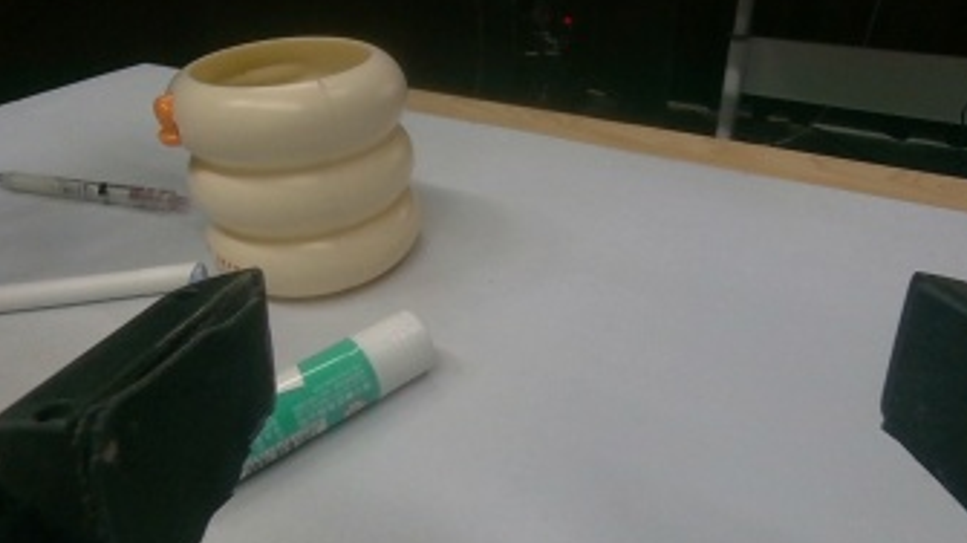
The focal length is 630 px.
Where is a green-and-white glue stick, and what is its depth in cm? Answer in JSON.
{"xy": [368, 365], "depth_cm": 22.4}
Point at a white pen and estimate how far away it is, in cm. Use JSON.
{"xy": [93, 192], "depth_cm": 37.6}
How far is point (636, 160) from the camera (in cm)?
41.2
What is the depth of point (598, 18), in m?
1.886
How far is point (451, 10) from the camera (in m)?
1.576
